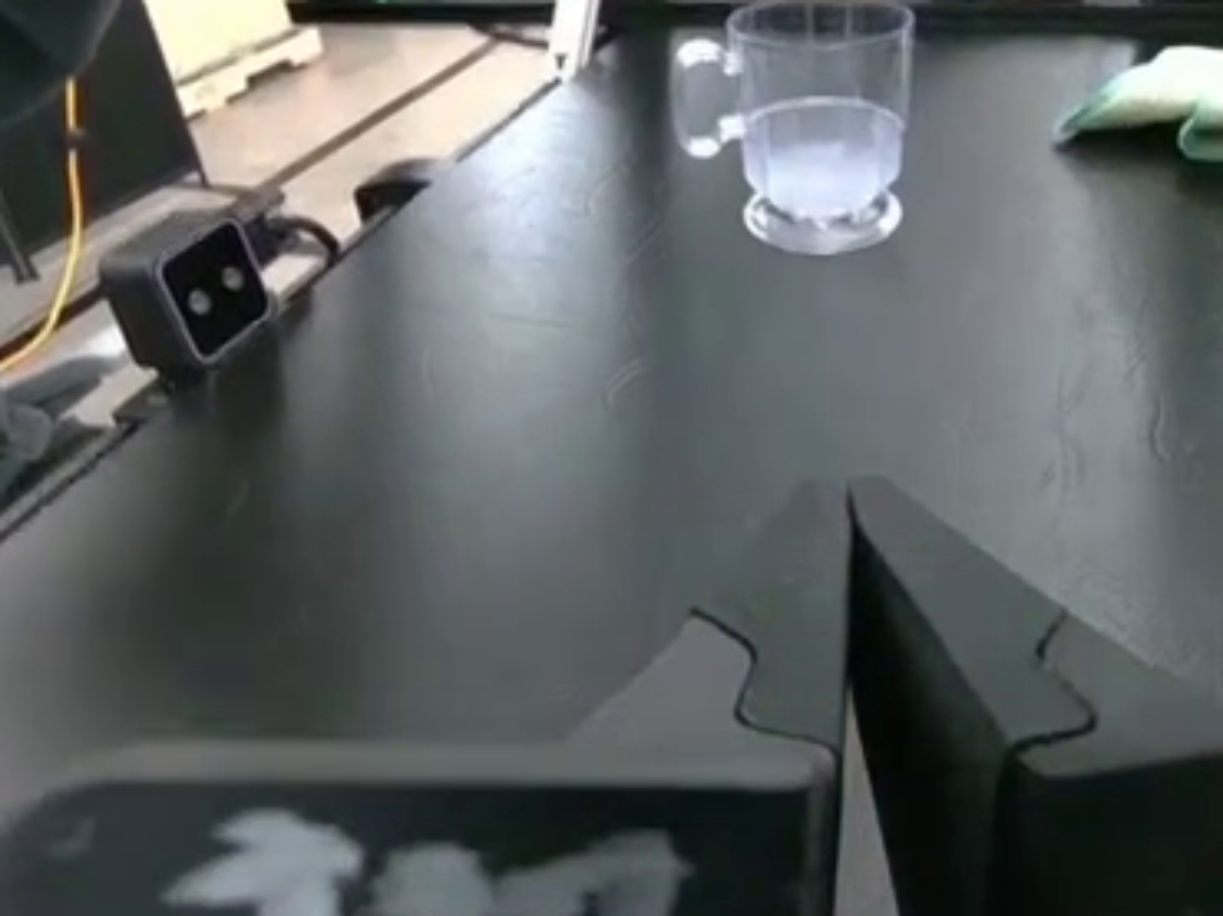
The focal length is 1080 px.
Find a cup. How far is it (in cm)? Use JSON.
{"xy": [791, 87], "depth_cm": 40.4}
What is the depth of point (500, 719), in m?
0.250
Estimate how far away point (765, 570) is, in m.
0.082
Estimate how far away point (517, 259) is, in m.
0.443
